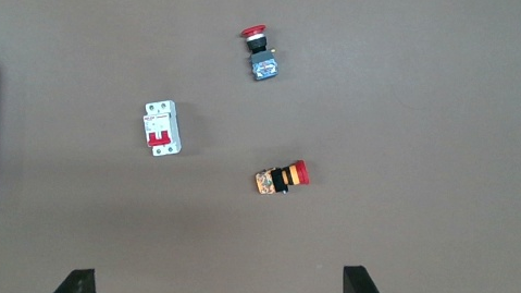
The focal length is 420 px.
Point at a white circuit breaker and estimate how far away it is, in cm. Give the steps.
Location: (161, 113)
Endpoints: (157, 101), (165, 155)
Span in the image = √((165 − 157)² + (155 − 101)²) = 55 px
Actual span ≈ 7.9 cm
Distance = focal length × actual span ÷ span in the image = 420 × 7.9 ÷ 55 = 60.3 cm
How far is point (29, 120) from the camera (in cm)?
65.7
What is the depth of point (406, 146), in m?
0.653
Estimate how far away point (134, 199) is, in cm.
66.2
